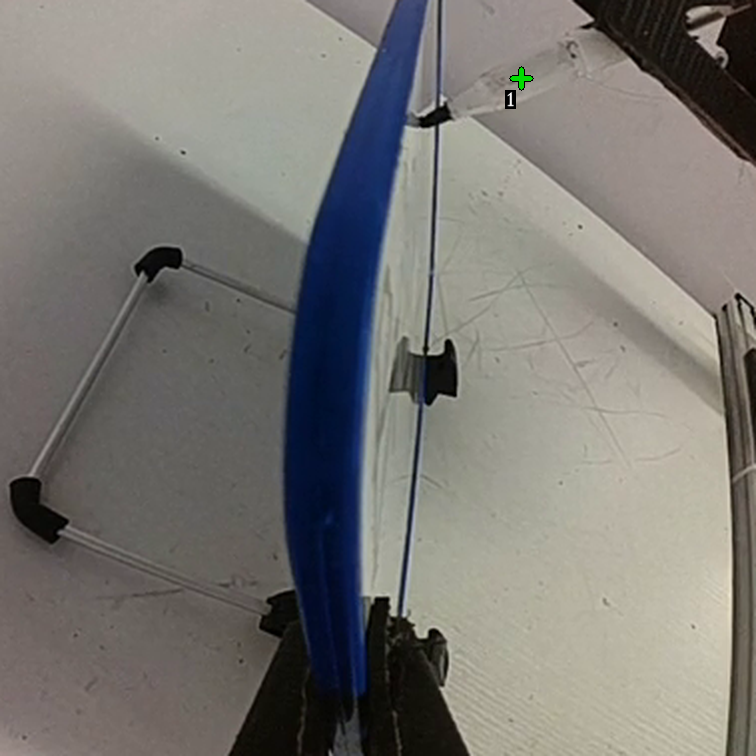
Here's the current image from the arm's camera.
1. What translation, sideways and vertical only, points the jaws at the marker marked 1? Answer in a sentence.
The horizontal and vertical correction to target the marker marked 1 is 3.4 centimetres to the right and 7.1 centimetres up.
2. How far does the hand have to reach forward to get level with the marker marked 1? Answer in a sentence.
The along-axis distance from the fingertips to the marker marked 1 works out to 7.6 centimetres.
